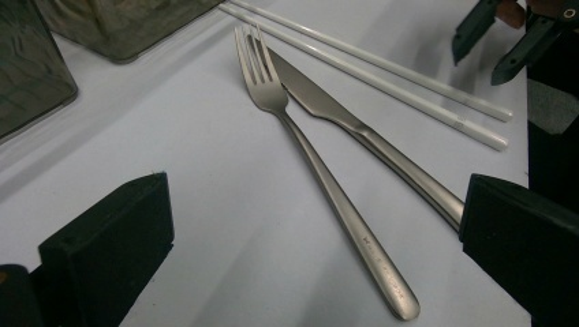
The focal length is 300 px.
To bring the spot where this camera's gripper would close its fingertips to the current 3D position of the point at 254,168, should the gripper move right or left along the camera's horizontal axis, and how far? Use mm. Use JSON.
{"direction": "left", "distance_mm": 29}

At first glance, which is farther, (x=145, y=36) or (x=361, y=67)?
(x=361, y=67)

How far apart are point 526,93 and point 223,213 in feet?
0.847

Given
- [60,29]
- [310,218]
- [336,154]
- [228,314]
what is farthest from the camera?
[60,29]

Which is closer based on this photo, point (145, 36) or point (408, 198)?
point (408, 198)

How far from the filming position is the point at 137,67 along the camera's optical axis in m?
0.199

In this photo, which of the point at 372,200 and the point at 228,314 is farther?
the point at 372,200

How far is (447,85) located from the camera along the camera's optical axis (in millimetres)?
234

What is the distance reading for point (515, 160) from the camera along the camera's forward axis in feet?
0.631

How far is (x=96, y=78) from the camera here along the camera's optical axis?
0.189 metres

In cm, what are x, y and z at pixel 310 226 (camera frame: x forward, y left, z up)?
(14.7, -1.0, -3.1)

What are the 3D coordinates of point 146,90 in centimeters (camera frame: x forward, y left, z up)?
(18.8, 9.1, 4.7)

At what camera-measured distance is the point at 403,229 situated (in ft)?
0.499

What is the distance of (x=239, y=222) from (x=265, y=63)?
0.129 metres

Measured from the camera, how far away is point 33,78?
151 millimetres

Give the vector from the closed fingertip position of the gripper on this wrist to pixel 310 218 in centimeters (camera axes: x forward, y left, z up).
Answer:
(3.7, -0.1, -2.0)

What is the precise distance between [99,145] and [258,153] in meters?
0.086

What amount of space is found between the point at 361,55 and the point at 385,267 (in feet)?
0.569

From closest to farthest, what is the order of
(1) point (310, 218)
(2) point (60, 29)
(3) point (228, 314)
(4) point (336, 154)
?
1. (3) point (228, 314)
2. (1) point (310, 218)
3. (4) point (336, 154)
4. (2) point (60, 29)

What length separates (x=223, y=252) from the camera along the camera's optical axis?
135mm

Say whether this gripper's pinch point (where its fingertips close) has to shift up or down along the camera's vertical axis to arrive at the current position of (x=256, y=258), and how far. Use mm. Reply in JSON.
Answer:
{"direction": "down", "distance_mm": 36}

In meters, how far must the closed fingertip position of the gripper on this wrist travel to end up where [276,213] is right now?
0.043

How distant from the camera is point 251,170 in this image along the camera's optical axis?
0.163 m

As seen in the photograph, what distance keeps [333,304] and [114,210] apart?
9.9 centimetres

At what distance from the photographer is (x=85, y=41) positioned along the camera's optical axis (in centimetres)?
19.5

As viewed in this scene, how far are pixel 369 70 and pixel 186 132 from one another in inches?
5.83

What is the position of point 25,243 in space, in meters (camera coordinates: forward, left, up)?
(0.126, 0.113, -0.034)
